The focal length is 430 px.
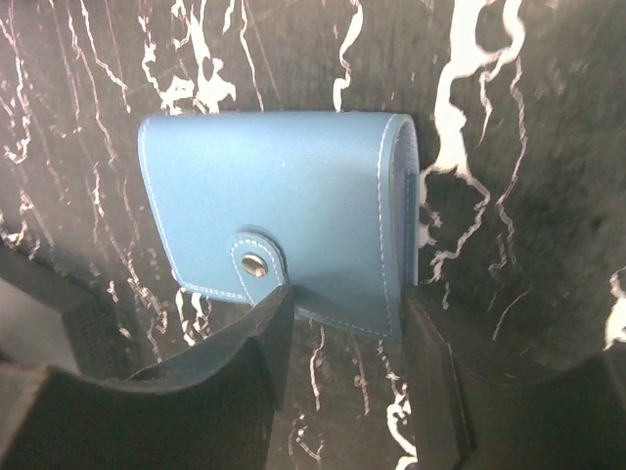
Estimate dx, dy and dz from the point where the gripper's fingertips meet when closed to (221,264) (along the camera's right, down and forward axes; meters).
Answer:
(-0.047, -0.009, 0.016)

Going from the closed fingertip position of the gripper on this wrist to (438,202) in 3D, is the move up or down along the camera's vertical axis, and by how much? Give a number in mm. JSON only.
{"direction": "up", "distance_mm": 31}

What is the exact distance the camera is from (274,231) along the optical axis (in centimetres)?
14.3

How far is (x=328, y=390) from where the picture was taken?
0.20m

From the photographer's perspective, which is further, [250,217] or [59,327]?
[59,327]

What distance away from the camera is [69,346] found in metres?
0.30

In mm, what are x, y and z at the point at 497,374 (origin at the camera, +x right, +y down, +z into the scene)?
(29, 22, 65)

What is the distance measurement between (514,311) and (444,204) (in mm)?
43

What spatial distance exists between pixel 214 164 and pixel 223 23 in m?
0.05

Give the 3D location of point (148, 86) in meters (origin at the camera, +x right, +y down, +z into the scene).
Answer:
(-0.071, -0.064, 0.191)

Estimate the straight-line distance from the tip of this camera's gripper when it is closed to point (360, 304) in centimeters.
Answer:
1.0

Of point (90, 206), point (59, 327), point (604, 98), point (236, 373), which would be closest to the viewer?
point (236, 373)

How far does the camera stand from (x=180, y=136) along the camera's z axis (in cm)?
14.9

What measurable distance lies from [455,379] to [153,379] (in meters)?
0.05

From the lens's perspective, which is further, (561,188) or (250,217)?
(250,217)

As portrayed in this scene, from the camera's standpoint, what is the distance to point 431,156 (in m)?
0.13

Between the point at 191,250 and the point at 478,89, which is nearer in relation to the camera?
the point at 478,89

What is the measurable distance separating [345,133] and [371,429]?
14.5 cm

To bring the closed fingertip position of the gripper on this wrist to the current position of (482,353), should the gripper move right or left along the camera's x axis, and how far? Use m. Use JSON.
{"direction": "right", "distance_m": 0.021}

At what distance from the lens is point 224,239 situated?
0.16 metres

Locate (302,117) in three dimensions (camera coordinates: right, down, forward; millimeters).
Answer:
(-3, -36, 131)

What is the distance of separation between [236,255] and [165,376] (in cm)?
8.5

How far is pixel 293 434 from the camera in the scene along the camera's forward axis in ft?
0.78

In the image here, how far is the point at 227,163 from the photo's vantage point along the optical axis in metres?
0.14

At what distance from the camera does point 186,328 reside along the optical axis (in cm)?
25.5

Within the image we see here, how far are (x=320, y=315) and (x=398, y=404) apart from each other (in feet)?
0.21

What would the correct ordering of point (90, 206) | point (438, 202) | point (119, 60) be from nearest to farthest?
point (438, 202)
point (119, 60)
point (90, 206)
